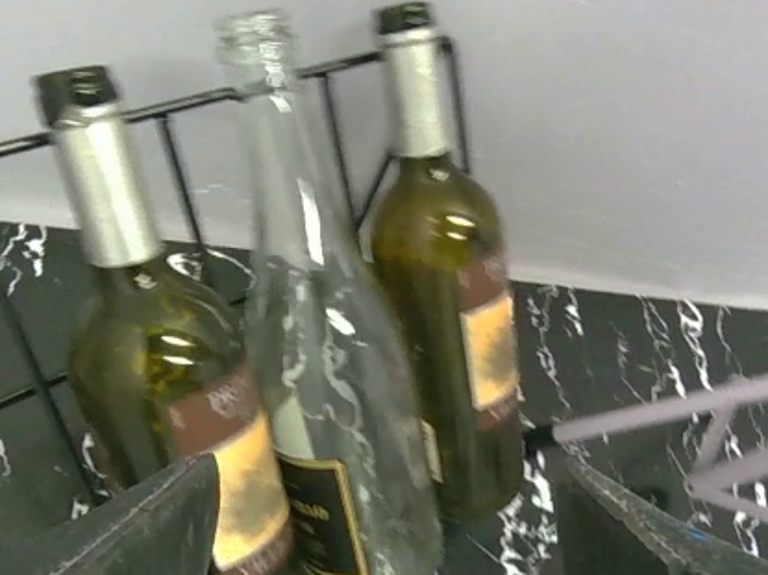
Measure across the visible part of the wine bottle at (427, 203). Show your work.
Physical span ≈ 28.7 cm
Opposite edges: (385, 7), (494, 512)
Apparent span = √((494 - 385)² + (512 - 7)²) = 517 px
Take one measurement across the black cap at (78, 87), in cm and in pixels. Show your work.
Physical span ≈ 2.6 cm
Opposite edges: (39, 103), (109, 75)
Apparent span = √((109 - 39)² + (103 - 75)²) = 75 px
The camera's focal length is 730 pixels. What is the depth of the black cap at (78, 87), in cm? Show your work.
Depth = focal length · physical span / apparent span = 730 · 2.6 / 75 = 25.3 cm
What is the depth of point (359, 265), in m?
0.35
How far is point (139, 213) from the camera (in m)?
0.27
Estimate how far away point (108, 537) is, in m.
0.10
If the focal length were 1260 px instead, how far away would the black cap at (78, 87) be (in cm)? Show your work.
Depth = focal length · physical span / apparent span = 1260 · 2.6 / 75 = 43.7 cm
